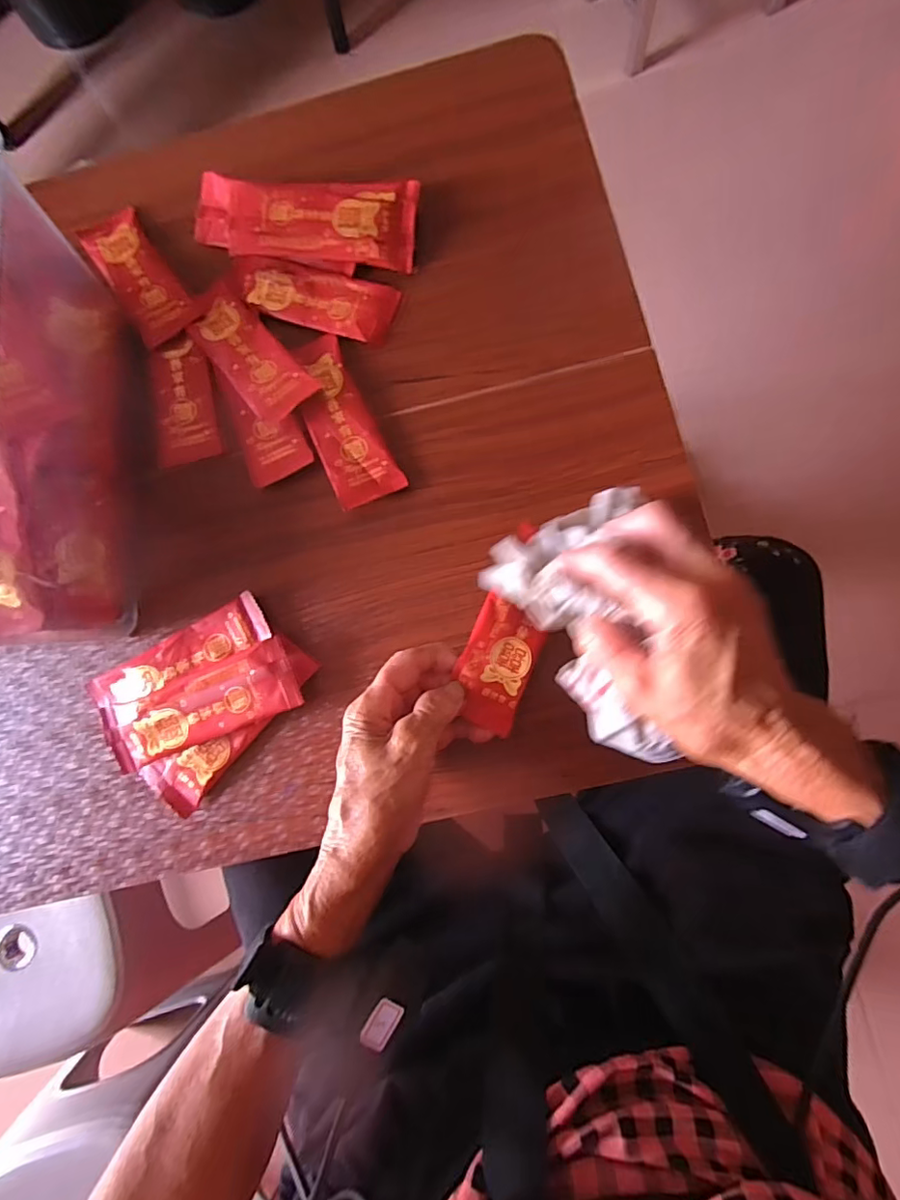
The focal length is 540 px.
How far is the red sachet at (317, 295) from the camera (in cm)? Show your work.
Endpoints: (236, 278), (395, 316)
Real size ≈ 12.4 cm
Size in the image = sqrt((395 - 236)^2 + (316 - 278)^2) = 163 px
Distance from the camera = focal length * real size / size in the image = 540 * 12.4 / 163 = 41.1 cm
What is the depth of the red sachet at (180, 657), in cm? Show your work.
Endpoints: (91, 696), (262, 611)
Real size ≈ 13.4 cm
Size in the image = sqrt((262 - 91)^2 + (696 - 611)^2) = 191 px
Distance from the camera = focal length * real size / size in the image = 540 * 13.4 / 191 = 37.9 cm
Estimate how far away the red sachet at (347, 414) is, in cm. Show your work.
Endpoints: (302, 346), (378, 499)
Real size ≈ 12.4 cm
Size in the image = sqrt((378 - 302)^2 + (499 - 346)^2) = 171 px
Distance from the camera = focal length * real size / size in the image = 540 * 12.4 / 171 = 39.2 cm
